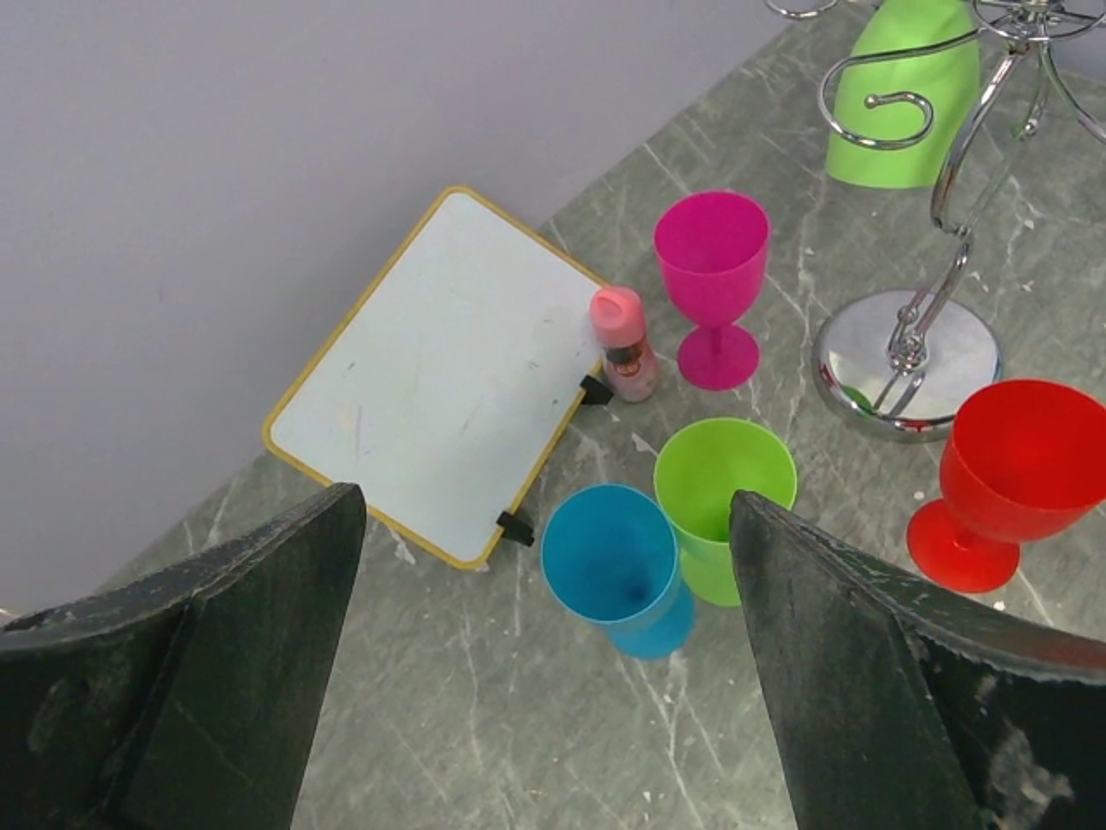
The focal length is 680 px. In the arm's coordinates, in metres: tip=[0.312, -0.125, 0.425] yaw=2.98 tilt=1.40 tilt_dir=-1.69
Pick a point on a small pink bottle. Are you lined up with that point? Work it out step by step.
Small pink bottle: at (631, 370)
Spot straight below the gripper: (699, 719)
Gap right in the image ≈ -0.025 m
Gap up in the image ≈ 0.272 m
Image right, in the arm's axes = (cos(yaw), sin(yaw)) = (cos(2.98), sin(2.98)) = (-0.987, 0.161)
Image up, in the arm's axes = (-sin(yaw), cos(yaw)) = (-0.161, -0.987)
Move = gap right * image right + gap up * image up = -0.025 * (-0.987, 0.161) + 0.272 * (-0.161, -0.987) = (-0.019, -0.272) m
Goal = tip + move = (0.312, -0.125) + (-0.019, -0.272) = (0.293, -0.397) m
Length of the move = sqrt((-0.019)^2 + (-0.272)^2) = 0.273 m
Lined up (within 0.02 m)? 0.273 >= 0.02, so no
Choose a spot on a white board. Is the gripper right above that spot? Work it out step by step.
White board: at (439, 396)
Spot straight below the gripper: (699, 719)
Gap right in the image ≈ -0.188 m
Gap up in the image ≈ 0.252 m
Image right, in the arm's axes = (cos(yaw), sin(yaw)) = (cos(2.98), sin(2.98)) = (-0.987, 0.161)
Image up, in the arm's axes = (-sin(yaw), cos(yaw)) = (-0.161, -0.987)
Move = gap right * image right + gap up * image up = -0.188 * (-0.987, 0.161) + 0.252 * (-0.161, -0.987) = (0.145, -0.279) m
Goal = tip + move = (0.312, -0.125) + (0.145, -0.279) = (0.457, -0.404) m
Length of the move = sqrt(0.145^2 + (-0.279)^2) = 0.314 m
Lined up (within 0.02 m)? 0.314 >= 0.02, so no
